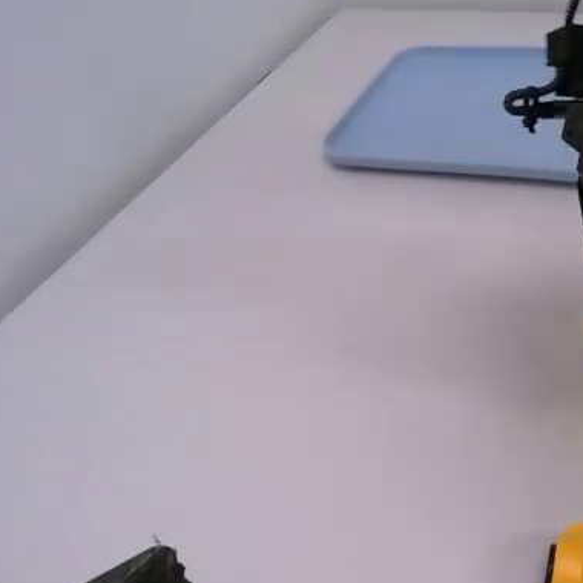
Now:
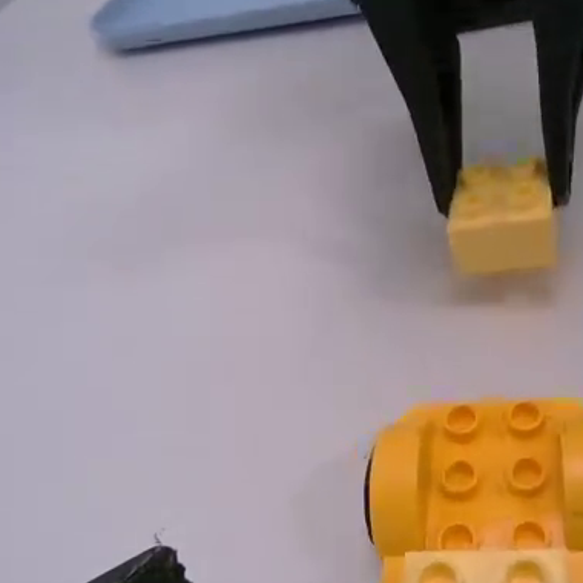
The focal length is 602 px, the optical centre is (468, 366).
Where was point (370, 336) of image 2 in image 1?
[534, 458]
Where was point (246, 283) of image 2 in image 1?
[448, 396]
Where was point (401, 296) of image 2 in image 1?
[556, 433]
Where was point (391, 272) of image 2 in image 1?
[551, 412]
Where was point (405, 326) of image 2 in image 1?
[559, 456]
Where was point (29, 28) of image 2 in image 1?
[271, 126]
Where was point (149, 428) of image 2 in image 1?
[386, 490]
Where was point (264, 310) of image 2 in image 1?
[462, 421]
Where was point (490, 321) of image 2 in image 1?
out of view
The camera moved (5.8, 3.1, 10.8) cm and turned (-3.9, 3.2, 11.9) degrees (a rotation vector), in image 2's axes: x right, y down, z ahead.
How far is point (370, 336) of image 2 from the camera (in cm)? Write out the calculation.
Match in image 1: (534, 458)
Lens distortion: small
Corrected for the turn = (534, 458) rotated by (3.9, -3.2, -11.9) degrees = (513, 404)
Disparity in x = 513 - 370 = 143 px
Pixels from centre = 513 - 468 = 45 px
Depth = (focal length * move right - pixels from centre * move ahead) / disparity = (602 * 5.8 - 45 * 10.8) / 143 = (3491.6 - 486) / 143 = 3005.6 / 143 = 21.0 cm
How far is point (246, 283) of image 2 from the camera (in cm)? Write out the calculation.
Match in image 1: (448, 396)
Lens distortion: small
Corrected for the turn = (448, 396) rotated by (3.9, -3.2, -11.9) degrees = (417, 362)
Disparity in x = 417 - 246 = 171 px
Pixels from centre = 417 - 468 = -51 px
Depth = (focal length * move right - pixels from centre * move ahead) / disparity = (602 * 5.8 - (-51) * 10.8) / 171 = (3491.6 - (-550.8)) / 171 = 4042.4 / 171 = 23.6 cm
